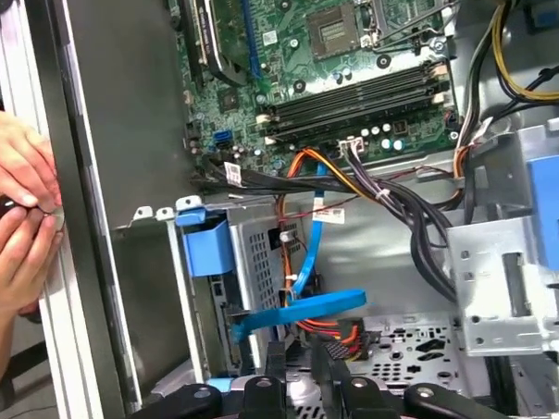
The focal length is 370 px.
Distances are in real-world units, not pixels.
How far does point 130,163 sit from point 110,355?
5.53 inches

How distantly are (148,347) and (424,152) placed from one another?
0.268 m

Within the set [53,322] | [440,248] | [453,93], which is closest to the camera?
[440,248]

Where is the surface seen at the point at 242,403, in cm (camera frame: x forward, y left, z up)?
(10.7, 1.1, -5.8)

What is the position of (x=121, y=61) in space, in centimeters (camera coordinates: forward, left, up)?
(29.5, 12.6, 11.9)

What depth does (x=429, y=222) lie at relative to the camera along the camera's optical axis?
0.239 m

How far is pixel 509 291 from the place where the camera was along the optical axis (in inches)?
6.35

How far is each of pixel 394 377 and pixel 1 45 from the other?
61.5cm

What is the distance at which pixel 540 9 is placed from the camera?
11.03 inches

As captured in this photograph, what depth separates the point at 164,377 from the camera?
270 mm

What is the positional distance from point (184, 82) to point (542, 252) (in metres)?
0.344

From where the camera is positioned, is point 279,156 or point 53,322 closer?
point 279,156

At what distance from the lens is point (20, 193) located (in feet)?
1.368

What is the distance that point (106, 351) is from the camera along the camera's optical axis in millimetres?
228

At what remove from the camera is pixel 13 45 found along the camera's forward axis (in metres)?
0.487

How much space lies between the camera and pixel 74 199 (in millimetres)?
230

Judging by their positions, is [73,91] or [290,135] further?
[290,135]

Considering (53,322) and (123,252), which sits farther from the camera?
(53,322)

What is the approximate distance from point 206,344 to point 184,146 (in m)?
0.203

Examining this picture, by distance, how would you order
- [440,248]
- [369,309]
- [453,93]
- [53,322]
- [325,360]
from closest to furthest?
[325,360] → [440,248] → [453,93] → [369,309] → [53,322]

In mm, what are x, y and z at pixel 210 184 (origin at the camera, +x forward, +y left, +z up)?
(316, 59, 21)

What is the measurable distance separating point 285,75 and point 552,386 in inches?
11.74

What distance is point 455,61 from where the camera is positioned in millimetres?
302
